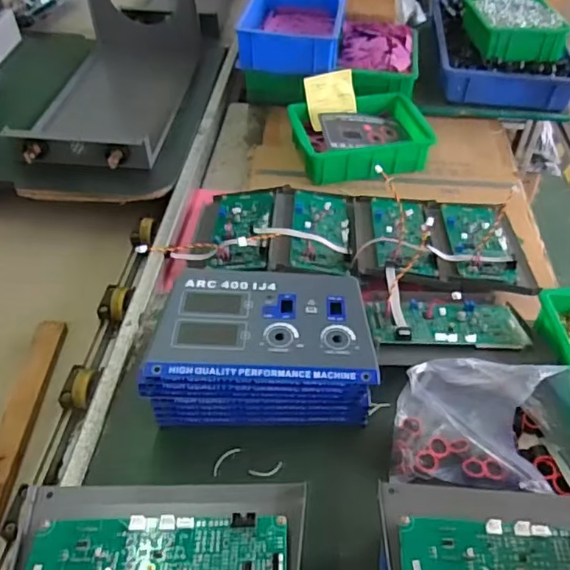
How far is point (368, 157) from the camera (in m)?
1.031
